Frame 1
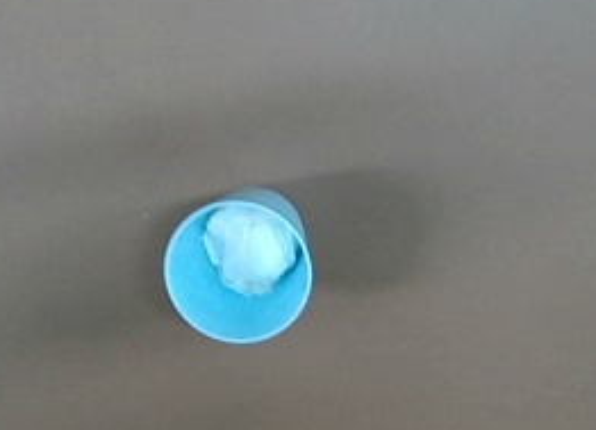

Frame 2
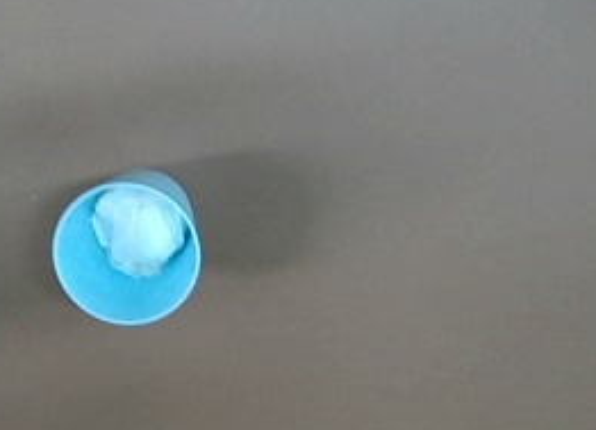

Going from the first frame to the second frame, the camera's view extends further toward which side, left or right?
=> right
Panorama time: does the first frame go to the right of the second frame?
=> no
